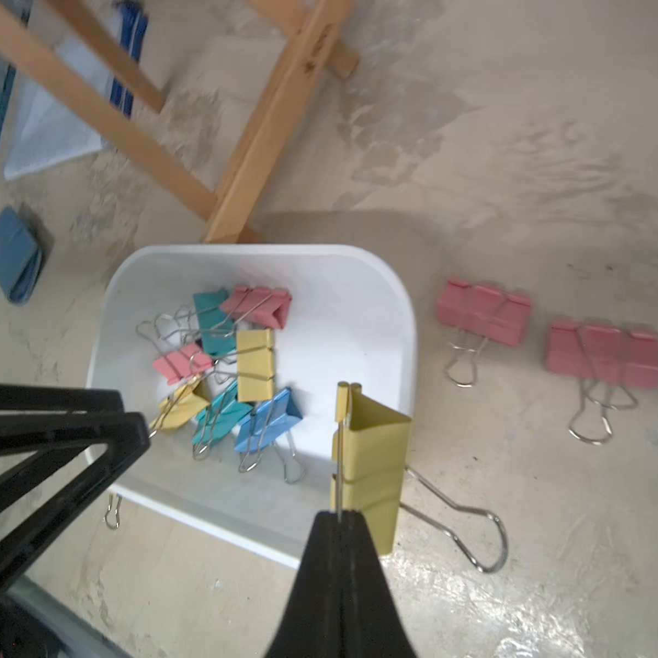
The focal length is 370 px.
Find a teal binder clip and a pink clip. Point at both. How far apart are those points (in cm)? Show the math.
Teal binder clip: pixel (215, 323), depth: about 30.2 cm
Pink clip: pixel (489, 311), depth: about 22.0 cm
Gap in the image plane: about 19.1 cm
Depth gap = 30.2 - 22.0 = 8.2 cm
Distance = sqrt(gap in the image plane^2 + depth gap^2) = sqrt(19.1^2 + 8.2^2) = 20.8 cm
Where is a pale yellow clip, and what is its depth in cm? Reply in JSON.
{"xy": [189, 403], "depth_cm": 30.0}
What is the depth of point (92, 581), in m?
0.341
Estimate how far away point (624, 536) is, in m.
0.194
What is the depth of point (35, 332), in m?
0.435
